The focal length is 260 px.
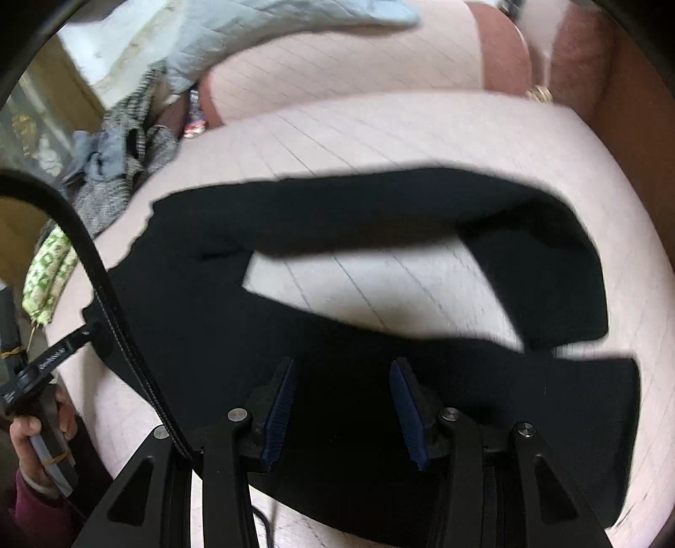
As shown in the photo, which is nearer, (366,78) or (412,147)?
(412,147)

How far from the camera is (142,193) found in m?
0.425

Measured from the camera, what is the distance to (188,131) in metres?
0.552

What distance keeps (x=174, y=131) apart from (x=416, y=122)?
658 millimetres

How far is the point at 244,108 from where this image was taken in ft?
1.697

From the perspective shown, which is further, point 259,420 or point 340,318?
point 340,318

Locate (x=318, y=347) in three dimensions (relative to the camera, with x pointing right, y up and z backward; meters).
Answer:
(-0.011, -0.029, -0.154)

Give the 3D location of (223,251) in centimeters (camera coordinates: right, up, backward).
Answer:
(-10.4, 4.3, -22.0)

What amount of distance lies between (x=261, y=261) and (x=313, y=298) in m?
0.062

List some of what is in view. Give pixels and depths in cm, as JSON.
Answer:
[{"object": "pink quilted cushion", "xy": [401, 139], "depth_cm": 25.6}]

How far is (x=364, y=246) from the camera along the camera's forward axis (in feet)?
0.613

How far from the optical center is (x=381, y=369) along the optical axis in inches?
5.39

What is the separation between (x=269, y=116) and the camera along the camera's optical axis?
43.0 cm

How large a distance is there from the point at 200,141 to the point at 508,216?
650mm

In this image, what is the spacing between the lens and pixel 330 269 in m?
0.184

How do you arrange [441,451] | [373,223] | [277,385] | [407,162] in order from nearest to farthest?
[441,451]
[277,385]
[373,223]
[407,162]

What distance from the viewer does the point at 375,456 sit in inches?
4.41

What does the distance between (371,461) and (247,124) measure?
0.602 meters
